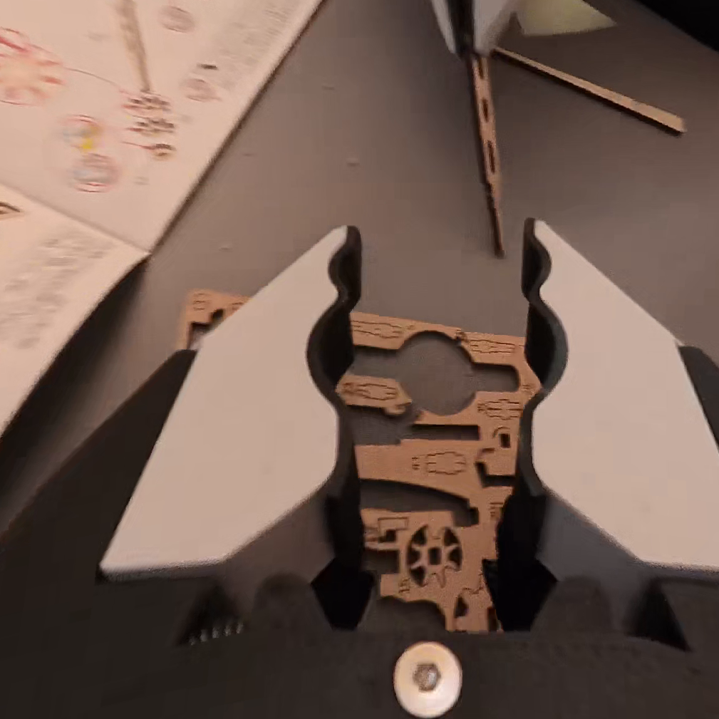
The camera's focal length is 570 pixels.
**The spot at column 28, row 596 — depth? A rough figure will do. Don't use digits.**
Seventy-one millimetres.

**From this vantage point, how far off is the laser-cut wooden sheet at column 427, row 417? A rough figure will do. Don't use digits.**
One hundred seventy-four millimetres.

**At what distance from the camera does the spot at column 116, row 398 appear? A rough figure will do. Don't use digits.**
One hundred fifty-nine millimetres.

